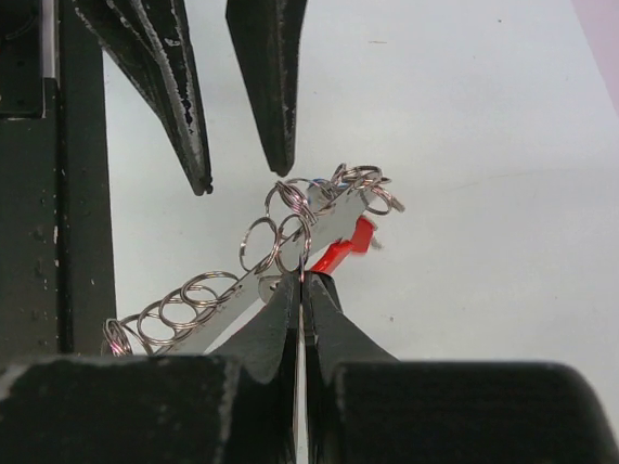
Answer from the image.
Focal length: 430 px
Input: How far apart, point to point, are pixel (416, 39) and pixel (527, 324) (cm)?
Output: 37.8 cm
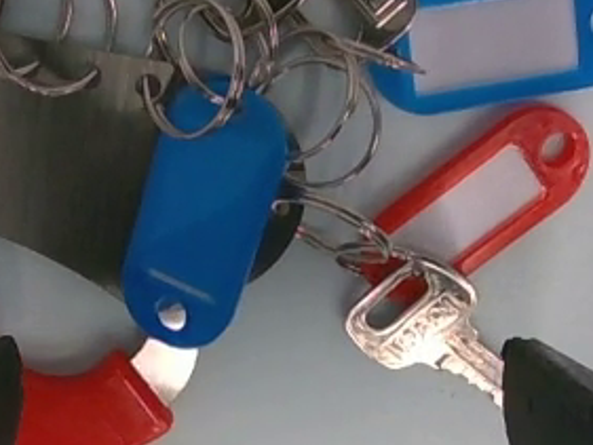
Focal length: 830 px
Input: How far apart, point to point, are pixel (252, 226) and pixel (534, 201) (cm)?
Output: 5.9 cm
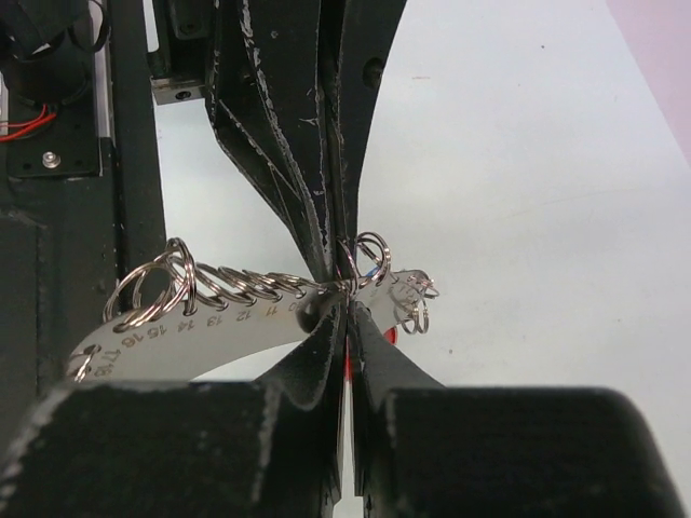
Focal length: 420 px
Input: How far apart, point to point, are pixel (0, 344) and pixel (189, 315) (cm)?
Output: 28.0 cm
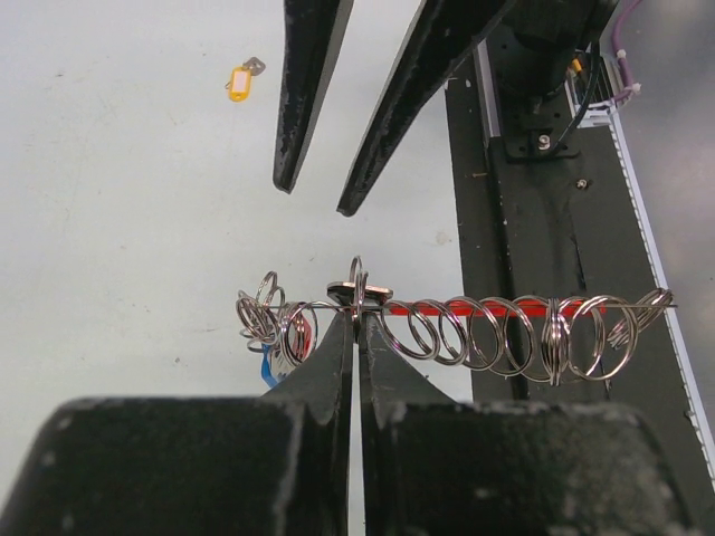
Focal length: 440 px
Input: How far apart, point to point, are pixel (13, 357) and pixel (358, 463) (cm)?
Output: 43.0 cm
